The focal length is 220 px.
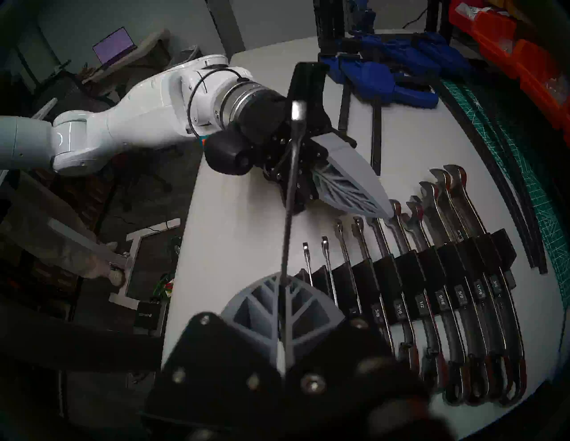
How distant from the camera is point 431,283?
0.163 m

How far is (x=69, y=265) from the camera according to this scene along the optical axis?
1.116 metres

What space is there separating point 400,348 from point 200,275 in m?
0.210

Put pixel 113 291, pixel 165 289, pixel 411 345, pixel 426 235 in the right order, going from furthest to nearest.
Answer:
1. pixel 113 291
2. pixel 165 289
3. pixel 426 235
4. pixel 411 345

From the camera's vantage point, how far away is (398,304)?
0.164m

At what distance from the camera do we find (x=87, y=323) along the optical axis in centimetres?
121.0

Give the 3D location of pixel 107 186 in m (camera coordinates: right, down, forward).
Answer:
(-1.555, -0.288, 1.754)

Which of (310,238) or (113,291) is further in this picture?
(113,291)

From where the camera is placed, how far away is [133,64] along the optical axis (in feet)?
4.769

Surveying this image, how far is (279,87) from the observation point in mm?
411

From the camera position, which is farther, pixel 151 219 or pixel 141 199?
pixel 141 199

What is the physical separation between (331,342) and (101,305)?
1792mm

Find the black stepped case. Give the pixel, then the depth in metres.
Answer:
(410, 265), 0.169 metres

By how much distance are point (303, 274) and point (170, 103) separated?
278mm

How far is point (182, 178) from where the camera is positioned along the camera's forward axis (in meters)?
1.681

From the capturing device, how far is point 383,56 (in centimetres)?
36.0

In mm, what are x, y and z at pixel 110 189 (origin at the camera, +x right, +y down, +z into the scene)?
(-1545, -266, 1790)

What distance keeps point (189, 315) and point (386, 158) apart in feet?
0.981
